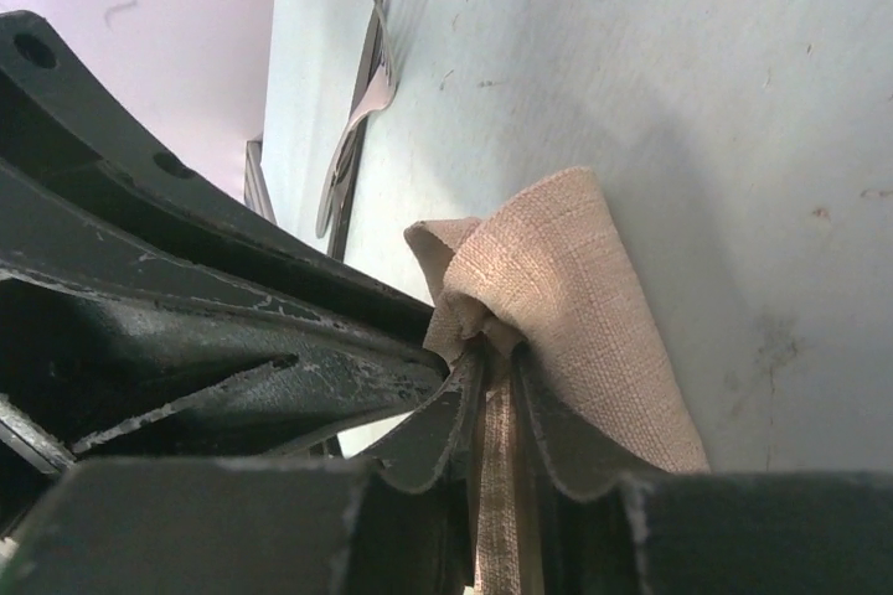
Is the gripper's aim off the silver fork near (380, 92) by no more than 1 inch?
No

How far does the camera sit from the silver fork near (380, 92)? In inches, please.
From the viewpoint of this photo, the silver fork near (380, 92) is 9.7 inches away.

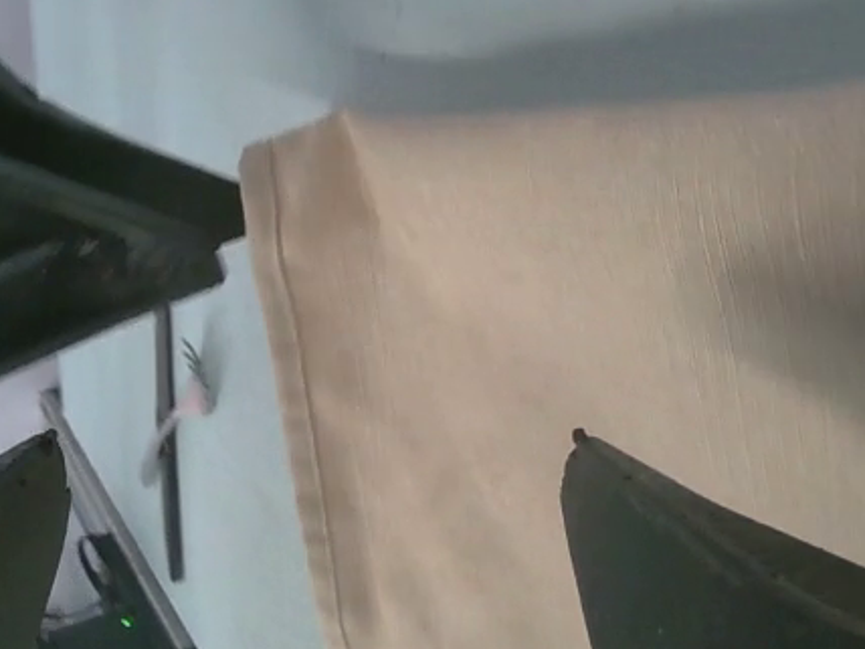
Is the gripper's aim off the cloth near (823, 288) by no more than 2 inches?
No

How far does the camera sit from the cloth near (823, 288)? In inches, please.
From the viewpoint of this photo, the cloth near (823, 288) is 6.0 inches away.

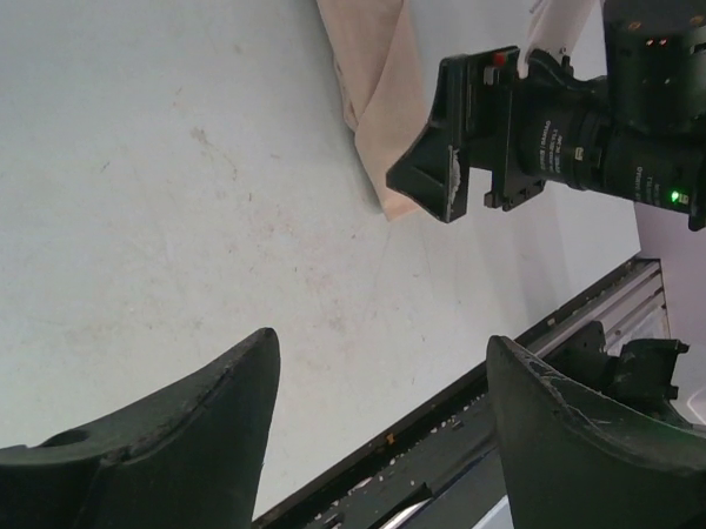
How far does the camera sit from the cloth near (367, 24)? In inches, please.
From the viewpoint of this photo, the cloth near (367, 24) is 15.9 inches away.

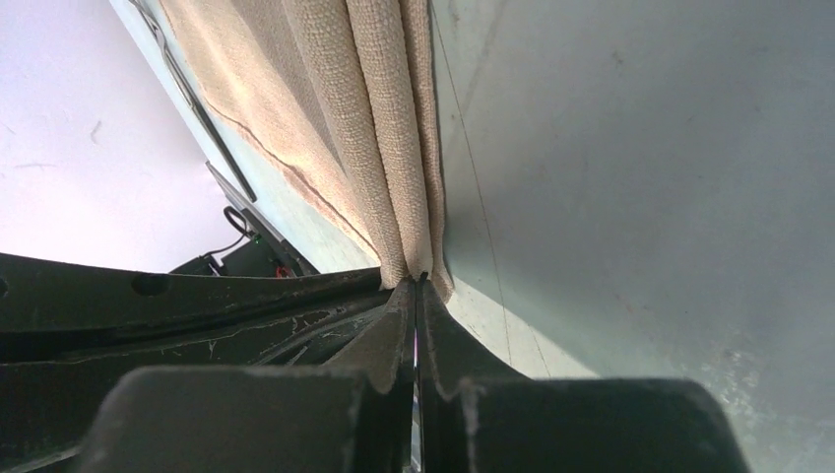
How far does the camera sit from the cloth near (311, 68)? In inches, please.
From the viewpoint of this photo, the cloth near (311, 68) is 4.2 inches away.

